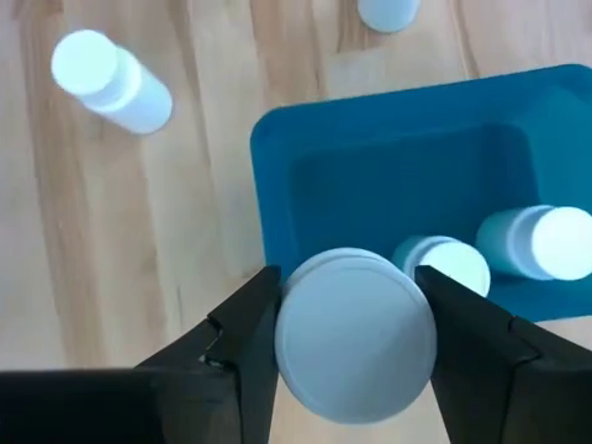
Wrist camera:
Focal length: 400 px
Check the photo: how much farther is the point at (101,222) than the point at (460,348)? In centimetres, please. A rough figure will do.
21
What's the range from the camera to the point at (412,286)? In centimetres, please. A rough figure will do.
8
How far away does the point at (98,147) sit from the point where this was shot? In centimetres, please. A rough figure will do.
29
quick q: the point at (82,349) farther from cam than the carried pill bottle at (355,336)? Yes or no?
Yes.
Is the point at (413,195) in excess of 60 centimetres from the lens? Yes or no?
No.
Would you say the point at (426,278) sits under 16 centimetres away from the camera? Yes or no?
Yes.
